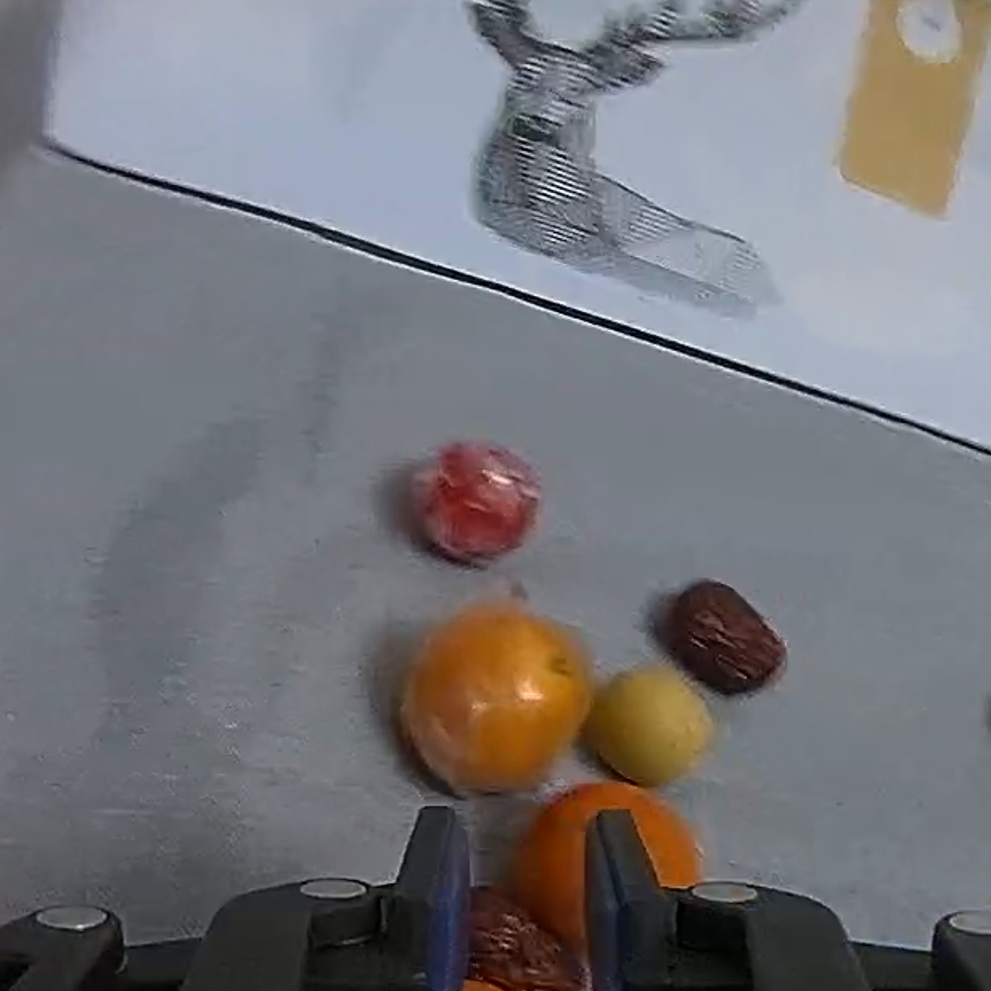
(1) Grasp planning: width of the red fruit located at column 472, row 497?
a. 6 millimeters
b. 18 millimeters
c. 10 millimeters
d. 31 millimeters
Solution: d
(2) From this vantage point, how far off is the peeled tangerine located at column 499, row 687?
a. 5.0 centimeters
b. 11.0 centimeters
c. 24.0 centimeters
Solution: c
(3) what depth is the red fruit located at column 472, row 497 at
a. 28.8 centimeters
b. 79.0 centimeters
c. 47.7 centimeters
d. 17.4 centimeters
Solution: a
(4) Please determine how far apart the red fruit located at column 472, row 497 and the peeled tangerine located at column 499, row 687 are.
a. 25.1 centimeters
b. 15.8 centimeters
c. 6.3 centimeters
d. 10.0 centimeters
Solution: c
